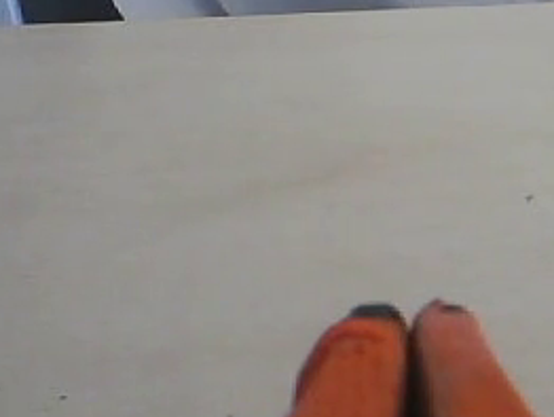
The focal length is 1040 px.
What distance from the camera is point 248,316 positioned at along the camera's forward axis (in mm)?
436

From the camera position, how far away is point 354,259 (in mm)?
459

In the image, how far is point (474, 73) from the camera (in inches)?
23.45

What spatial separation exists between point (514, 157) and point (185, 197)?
165 millimetres

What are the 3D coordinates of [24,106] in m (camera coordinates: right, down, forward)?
(-0.143, -0.059, 0.617)

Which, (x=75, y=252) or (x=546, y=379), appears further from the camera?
(x=75, y=252)

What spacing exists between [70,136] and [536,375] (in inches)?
11.87

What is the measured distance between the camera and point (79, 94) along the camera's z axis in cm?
62.3

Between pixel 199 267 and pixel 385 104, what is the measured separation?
0.539ft

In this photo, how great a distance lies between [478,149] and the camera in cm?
52.4

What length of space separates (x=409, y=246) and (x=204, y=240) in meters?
0.094

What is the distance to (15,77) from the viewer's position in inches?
25.64

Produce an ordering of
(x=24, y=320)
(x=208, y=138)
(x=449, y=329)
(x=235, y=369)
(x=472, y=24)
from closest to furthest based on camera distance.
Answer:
(x=449, y=329), (x=235, y=369), (x=24, y=320), (x=208, y=138), (x=472, y=24)

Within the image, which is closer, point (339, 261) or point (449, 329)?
point (449, 329)

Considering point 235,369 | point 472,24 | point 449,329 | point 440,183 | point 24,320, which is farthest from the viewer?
point 472,24

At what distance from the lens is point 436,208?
0.484 meters

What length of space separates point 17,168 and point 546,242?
0.897 ft

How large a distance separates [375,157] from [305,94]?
83 millimetres

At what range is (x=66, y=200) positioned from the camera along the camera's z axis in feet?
1.727

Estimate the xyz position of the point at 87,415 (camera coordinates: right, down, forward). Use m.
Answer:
(-0.067, 0.074, 0.401)

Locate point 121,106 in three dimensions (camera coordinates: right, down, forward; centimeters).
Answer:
(-8.8, -5.8, 60.5)

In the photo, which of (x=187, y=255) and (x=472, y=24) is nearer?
(x=187, y=255)

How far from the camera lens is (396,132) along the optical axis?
547mm
